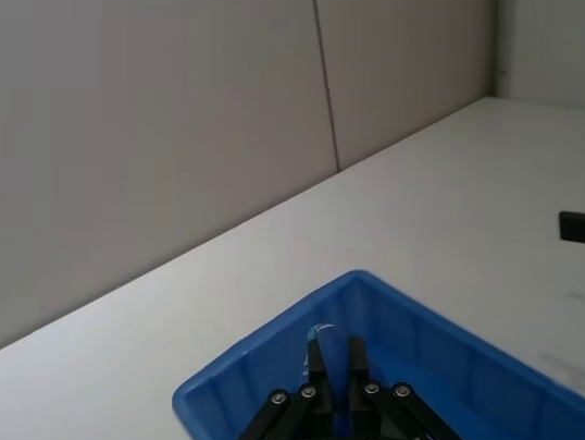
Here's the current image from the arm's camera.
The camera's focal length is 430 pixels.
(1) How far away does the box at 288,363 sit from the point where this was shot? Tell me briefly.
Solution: 33.6 centimetres from the camera.
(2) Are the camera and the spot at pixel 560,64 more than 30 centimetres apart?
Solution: yes
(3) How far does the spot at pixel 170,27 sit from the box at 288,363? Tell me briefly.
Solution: Looks like 37.0 centimetres.
